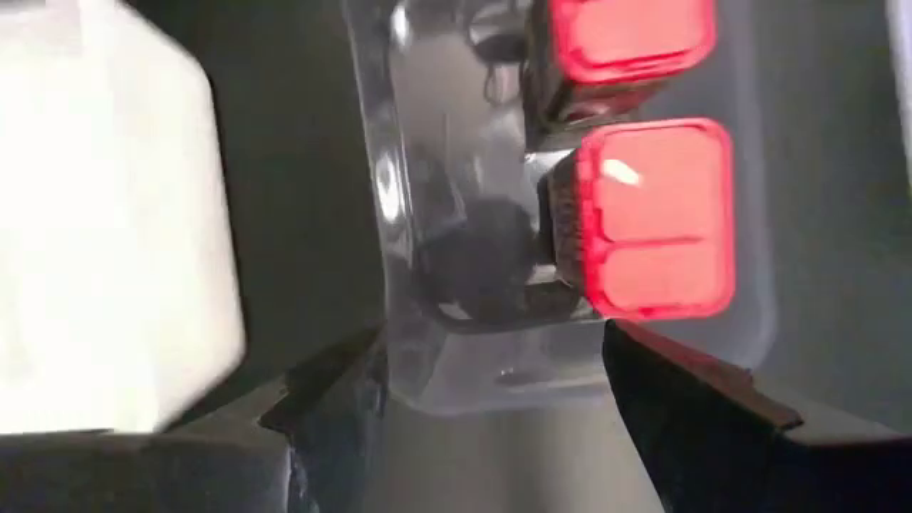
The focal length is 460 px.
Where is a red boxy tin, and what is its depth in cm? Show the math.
Position in the image: (641, 185)
Edge pixels: (636, 123), (647, 319)
Size in the image = √((647 − 636)² + (319 − 123)²) = 196 px
Real size ≈ 6.5 cm
Depth = focal length × real size ÷ size in the image = 460 × 6.5 ÷ 196 = 15.3 cm
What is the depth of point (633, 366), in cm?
9.8
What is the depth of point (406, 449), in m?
0.257
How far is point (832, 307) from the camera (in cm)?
23.5
